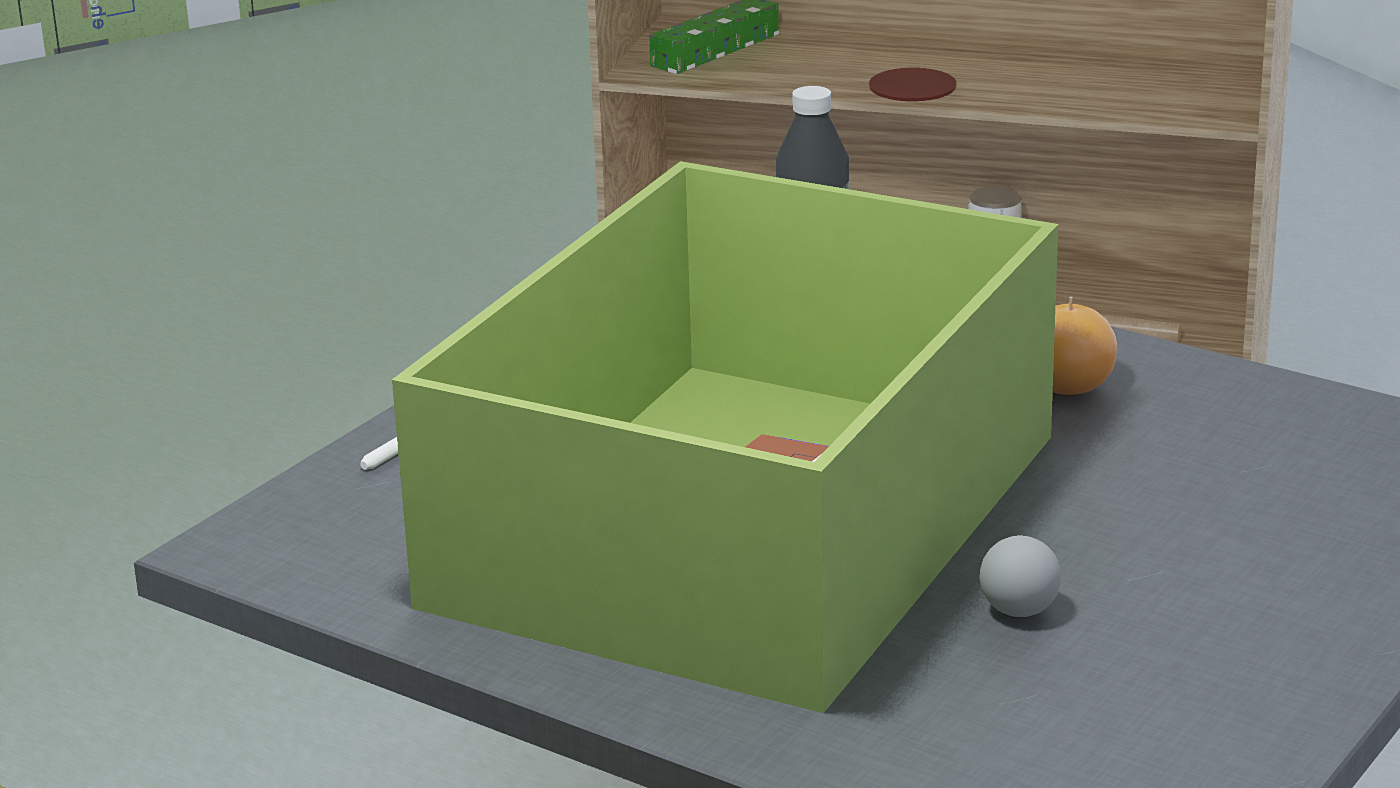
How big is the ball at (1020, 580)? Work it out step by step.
Real size ≈ 5.1 cm
Edges: (1020, 536), (1020, 616)
Size in pixels = 616 − 536 = 80 px
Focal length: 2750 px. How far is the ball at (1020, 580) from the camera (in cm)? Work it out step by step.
Distance from the camera = focal length × real size / size in pixels = 2750 × 5.1 / 80 = 175.3 cm
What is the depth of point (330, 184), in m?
4.694
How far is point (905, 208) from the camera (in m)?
1.978
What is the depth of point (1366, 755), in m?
1.669
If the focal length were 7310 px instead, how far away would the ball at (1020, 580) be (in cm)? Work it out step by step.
Distance from the camera = focal length × real size / size in pixels = 7310 × 5.1 / 80 = 466.0 cm
